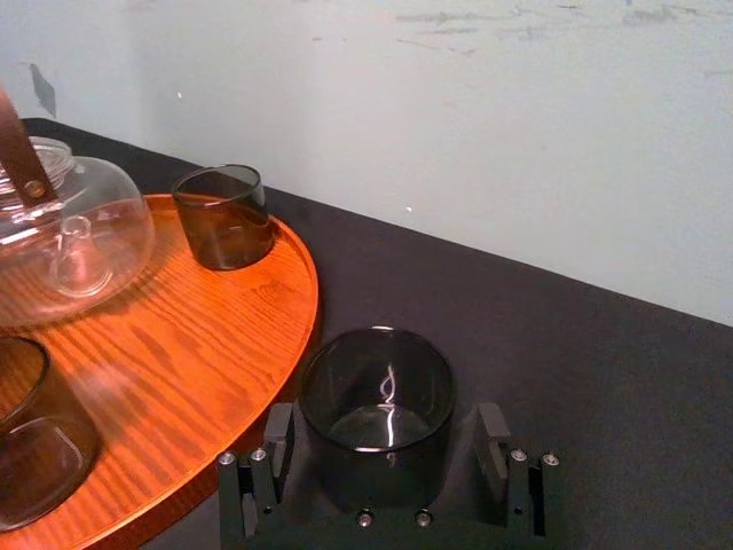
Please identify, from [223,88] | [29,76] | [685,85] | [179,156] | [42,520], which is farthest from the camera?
[29,76]

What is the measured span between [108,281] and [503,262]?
0.957ft

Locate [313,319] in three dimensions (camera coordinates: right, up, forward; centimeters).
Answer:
(-3.6, -2.4, 29.2)

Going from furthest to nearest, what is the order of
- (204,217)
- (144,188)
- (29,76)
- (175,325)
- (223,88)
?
1. (29,76)
2. (144,188)
3. (223,88)
4. (204,217)
5. (175,325)

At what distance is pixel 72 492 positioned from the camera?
21.3cm

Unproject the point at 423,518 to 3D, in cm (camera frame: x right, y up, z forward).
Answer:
(1.5, -6.5, 12.3)

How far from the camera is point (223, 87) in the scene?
459 mm

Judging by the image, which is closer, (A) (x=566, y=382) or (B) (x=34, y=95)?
(A) (x=566, y=382)

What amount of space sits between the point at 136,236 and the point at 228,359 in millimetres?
128

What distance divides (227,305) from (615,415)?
0.832 ft

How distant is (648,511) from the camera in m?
0.200

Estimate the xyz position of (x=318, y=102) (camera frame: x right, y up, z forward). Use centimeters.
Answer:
(-4.5, 16.0, 40.0)

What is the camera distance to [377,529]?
0.392ft

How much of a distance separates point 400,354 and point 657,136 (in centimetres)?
20.9

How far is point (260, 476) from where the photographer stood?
0.147m

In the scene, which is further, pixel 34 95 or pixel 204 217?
pixel 34 95

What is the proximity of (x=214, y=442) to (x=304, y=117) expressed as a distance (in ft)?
0.988

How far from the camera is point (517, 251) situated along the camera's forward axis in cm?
36.5

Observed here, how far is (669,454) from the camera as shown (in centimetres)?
22.2

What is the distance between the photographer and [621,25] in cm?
25.5

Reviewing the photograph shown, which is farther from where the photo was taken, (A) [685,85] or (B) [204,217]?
(B) [204,217]

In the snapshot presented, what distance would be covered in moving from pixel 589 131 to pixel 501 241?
107 millimetres

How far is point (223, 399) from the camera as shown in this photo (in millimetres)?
255
